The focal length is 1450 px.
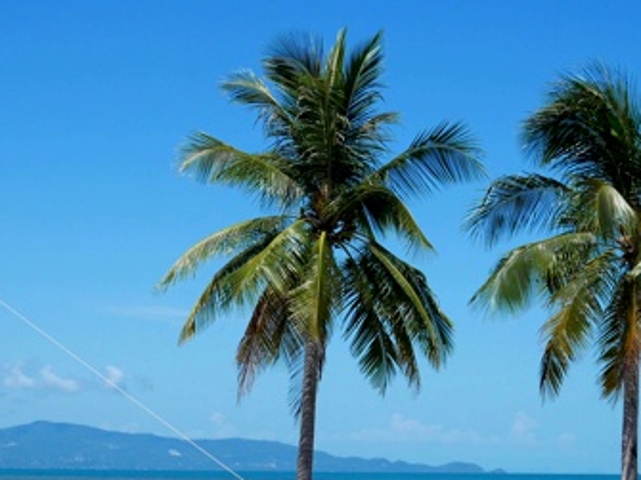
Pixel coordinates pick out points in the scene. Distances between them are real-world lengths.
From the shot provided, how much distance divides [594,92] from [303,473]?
327 inches

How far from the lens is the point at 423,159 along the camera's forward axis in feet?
84.9

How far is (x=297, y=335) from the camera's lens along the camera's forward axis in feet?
83.9

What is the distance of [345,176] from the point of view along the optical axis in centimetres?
2597

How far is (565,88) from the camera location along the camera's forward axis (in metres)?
25.6

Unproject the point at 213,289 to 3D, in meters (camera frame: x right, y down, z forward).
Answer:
(-1.89, 0.88, 25.46)

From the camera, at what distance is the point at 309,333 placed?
2399cm

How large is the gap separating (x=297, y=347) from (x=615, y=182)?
6.29 m

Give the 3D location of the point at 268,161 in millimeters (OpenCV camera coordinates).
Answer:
(-917, -1393, 25656)

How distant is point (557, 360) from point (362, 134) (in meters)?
5.32

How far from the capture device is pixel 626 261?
81.9 feet

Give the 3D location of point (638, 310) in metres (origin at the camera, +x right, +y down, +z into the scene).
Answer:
(5.29, 1.18, 24.15)

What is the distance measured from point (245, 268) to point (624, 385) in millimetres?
6734

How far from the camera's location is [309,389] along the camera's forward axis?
82.0 ft

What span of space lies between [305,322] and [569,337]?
4.43 m

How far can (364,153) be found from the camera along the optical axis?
26110mm

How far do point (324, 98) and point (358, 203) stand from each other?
6.41ft

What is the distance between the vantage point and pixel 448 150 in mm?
25812
